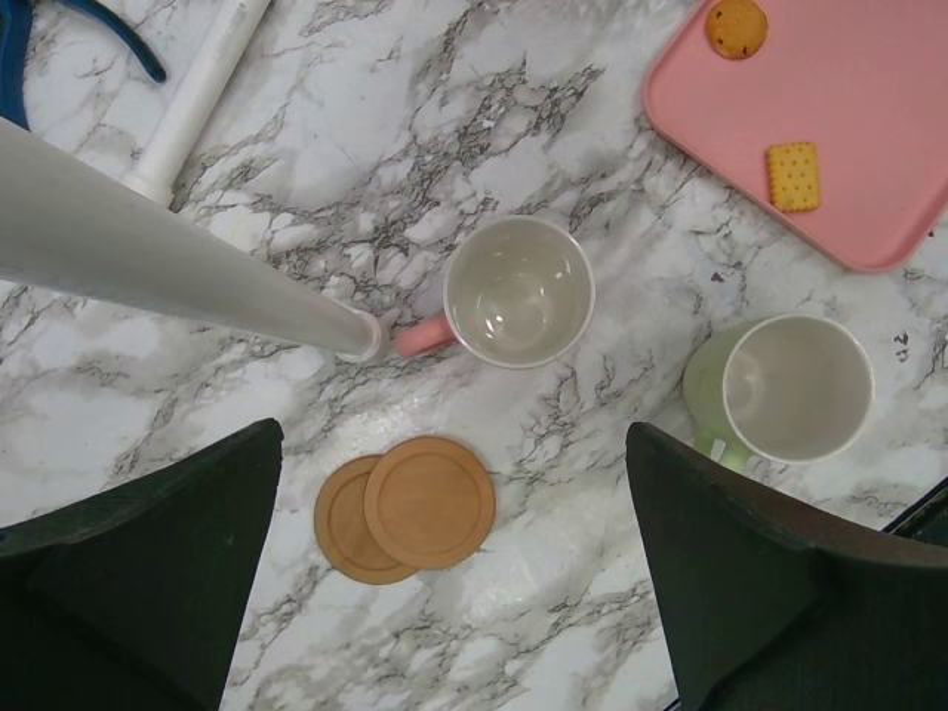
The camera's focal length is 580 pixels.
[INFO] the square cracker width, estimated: 0.035 metres.
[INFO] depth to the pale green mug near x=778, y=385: 0.382 metres.
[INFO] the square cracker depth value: 0.400 metres.
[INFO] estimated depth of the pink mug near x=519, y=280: 0.397 metres.
